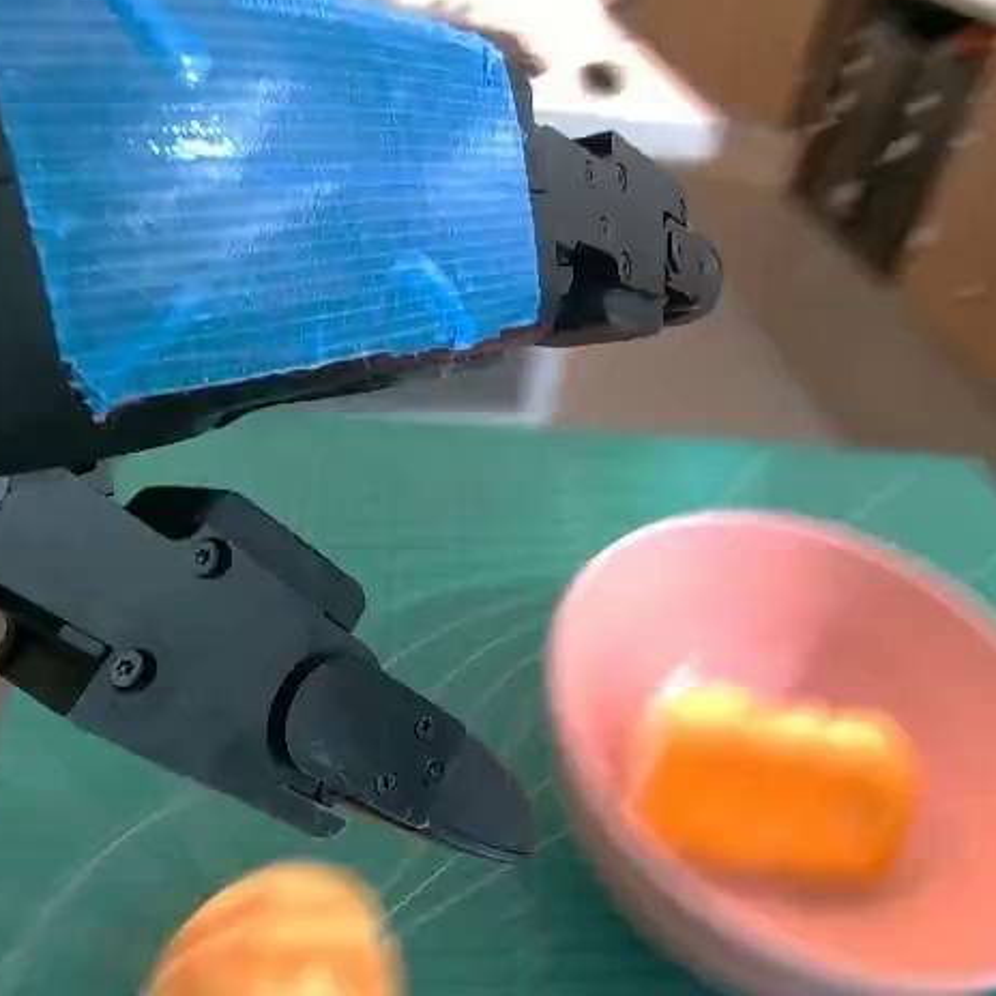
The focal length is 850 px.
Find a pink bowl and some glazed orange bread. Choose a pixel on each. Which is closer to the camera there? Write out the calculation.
Pink bowl: pixel (788, 608), depth ≈ 37.3 cm
Glazed orange bread: pixel (797, 793), depth ≈ 30.8 cm
Compare the depths: 30.8 < 37.3
Answer: glazed orange bread
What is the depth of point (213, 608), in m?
0.082
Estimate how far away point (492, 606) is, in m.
0.427
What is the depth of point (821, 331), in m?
2.243
